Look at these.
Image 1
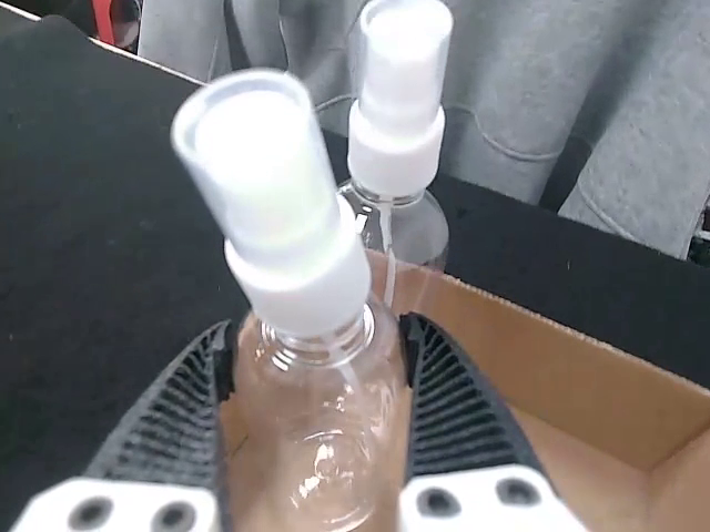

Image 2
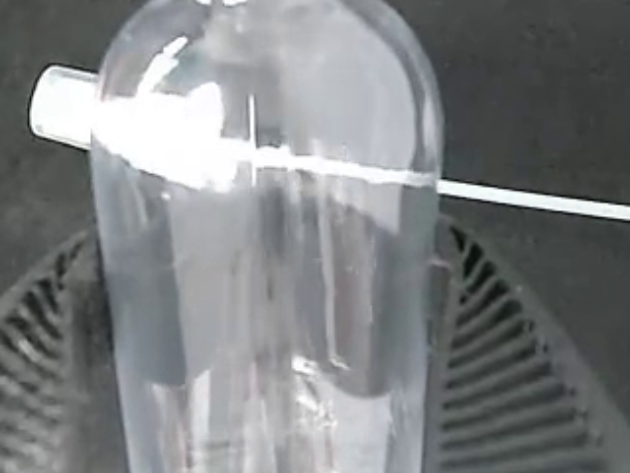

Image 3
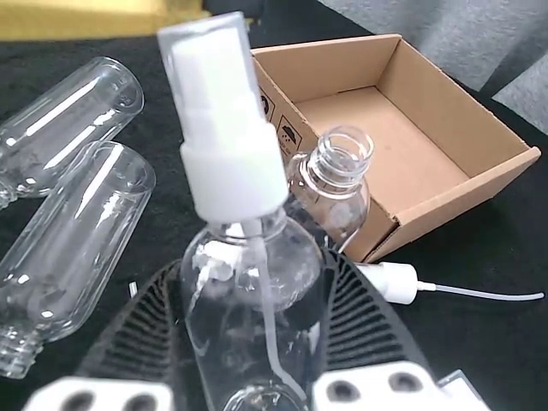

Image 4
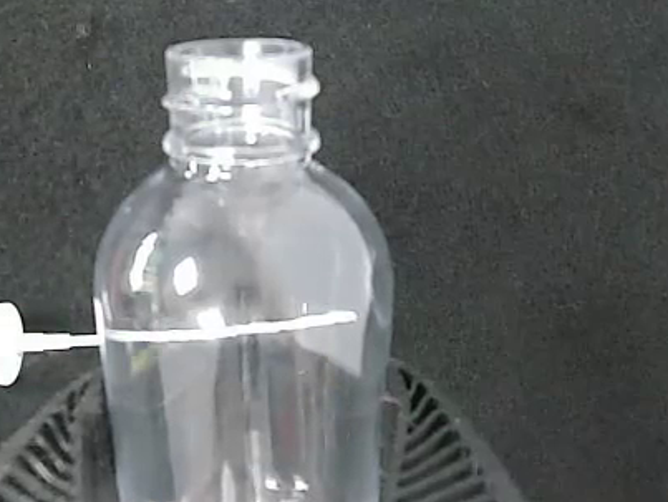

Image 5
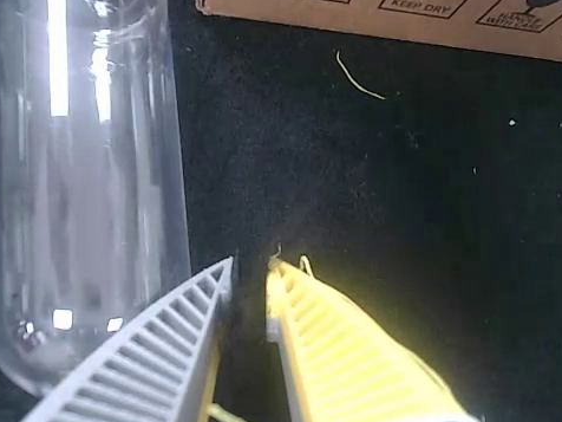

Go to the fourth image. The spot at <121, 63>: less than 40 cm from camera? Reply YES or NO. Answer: YES.
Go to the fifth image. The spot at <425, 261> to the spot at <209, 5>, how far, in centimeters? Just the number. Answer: 9.8
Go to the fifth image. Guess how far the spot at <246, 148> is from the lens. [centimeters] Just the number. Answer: 15.7
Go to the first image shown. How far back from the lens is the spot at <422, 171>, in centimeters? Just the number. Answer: 11.7
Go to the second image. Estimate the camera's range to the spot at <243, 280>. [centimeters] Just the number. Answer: 10.8
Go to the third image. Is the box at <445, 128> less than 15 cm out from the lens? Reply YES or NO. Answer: NO.
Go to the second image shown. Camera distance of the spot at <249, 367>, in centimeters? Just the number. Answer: 11.2
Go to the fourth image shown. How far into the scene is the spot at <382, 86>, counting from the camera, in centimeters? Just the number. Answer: 23.1
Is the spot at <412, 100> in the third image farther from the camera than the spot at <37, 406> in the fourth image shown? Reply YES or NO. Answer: YES.
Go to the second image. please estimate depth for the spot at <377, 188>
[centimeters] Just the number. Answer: 10.9
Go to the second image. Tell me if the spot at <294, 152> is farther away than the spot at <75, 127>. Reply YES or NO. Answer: NO.
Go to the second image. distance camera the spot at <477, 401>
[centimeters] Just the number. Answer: 9.7
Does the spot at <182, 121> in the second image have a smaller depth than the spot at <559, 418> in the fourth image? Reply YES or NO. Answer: YES.
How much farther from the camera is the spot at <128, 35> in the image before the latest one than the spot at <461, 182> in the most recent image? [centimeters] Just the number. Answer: 6.2
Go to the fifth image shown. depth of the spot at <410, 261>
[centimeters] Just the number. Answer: 15.8
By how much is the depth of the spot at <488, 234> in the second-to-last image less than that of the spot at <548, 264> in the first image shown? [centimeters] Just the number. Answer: 3.9
